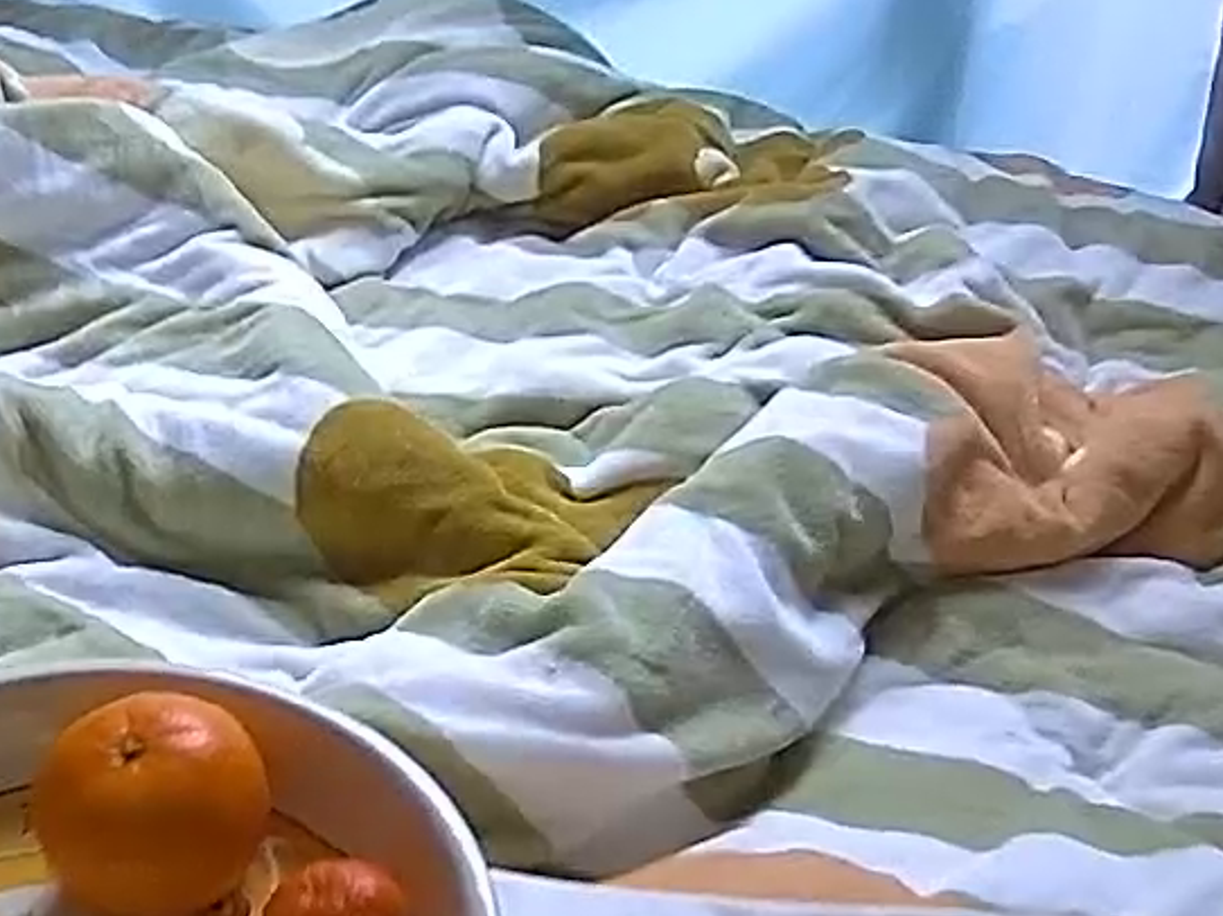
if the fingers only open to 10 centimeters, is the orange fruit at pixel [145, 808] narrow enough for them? yes
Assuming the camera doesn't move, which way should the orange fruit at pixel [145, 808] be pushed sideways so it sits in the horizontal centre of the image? right
